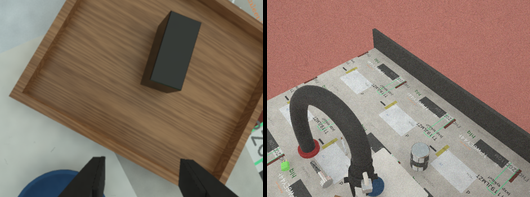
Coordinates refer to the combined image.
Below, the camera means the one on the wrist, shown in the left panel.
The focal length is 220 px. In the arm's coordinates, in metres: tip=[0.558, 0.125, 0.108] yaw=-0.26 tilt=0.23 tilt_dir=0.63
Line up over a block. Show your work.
Block: pixel (170, 53)
Going straight down, the gripper lands at: (116, 138)
Gap right in the picture ≈ 0.041 m
Gap up in the picture ≈ 0.079 m
Picture right, in the arm's axes = (cos(yaw), sin(yaw)) = (cos(-0.26), sin(-0.26)) = (0.966, -0.257)
Picture up, in the arm's axes = (-sin(yaw), cos(yaw)) = (0.257, 0.966)
Move = gap right × picture right + gap up × picture up = 0.041 × (0.966, -0.257) + 0.079 × (0.257, 0.966) = (0.060, 0.066) m
Target = tip + move = (0.558, 0.125) + (0.060, 0.066) = (0.618, 0.191) m
Distance to move = √(0.060² + 0.066²) = 0.089 m
Lined up to begin with (within 0.02 m)? 0.089 ≥ 0.02, so no
